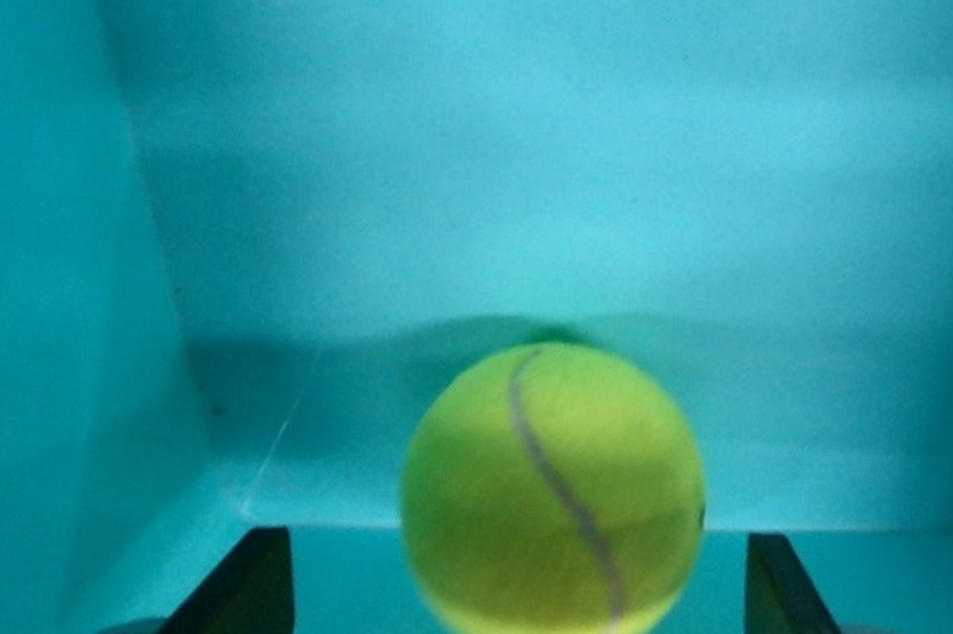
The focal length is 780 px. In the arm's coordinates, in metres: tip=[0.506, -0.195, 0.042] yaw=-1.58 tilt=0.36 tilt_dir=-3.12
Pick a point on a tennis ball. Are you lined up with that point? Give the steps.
Tennis ball: pixel (553, 476)
Spot straight below the gripper: (525, 550)
Offset right in the image ~ 0.006 m
Offset up in the image ~ 0.018 m
Image right, in the arm's axes = (cos(yaw), sin(yaw)) = (cos(-1.58), sin(-1.58)) = (-0.009, -1.000)
Image up, in the arm's axes = (-sin(yaw), cos(yaw)) = (1.000, -0.009)
Move = offset right * image right + offset up * image up = 0.006 * (-0.009, -1.000) + 0.018 * (1.000, -0.009) = (0.018, -0.006) m
Target = tip + move = (0.506, -0.195) + (0.018, -0.006) = (0.524, -0.201) m
Length of the move = sqrt(0.018**2 + (-0.006)**2) = 0.019 m
Lined up (within 0.02 m)? 0.019 < 0.02, so yes
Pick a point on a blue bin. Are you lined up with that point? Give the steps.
Blue bin: pixel (794, 93)
Spot straight below the gripper: (525, 550)
Offset right in the image ~ 0.057 m
Offset up in the image ~ 0.086 m
Image right, in the arm's axes = (cos(yaw), sin(yaw)) = (cos(-1.58), sin(-1.58)) = (-0.009, -1.000)
Image up, in the arm's axes = (-sin(yaw), cos(yaw)) = (1.000, -0.009)
Move = offset right * image right + offset up * image up = 0.057 * (-0.009, -1.000) + 0.086 * (1.000, -0.009) = (0.085, -0.058) m
Target = tip + move = (0.506, -0.195) + (0.085, -0.058) = (0.591, -0.253) m
Length of the move = sqrt(0.085**2 + (-0.058)**2) = 0.103 m
Lined up (within 0.02 m)? 0.103 >= 0.02, so no
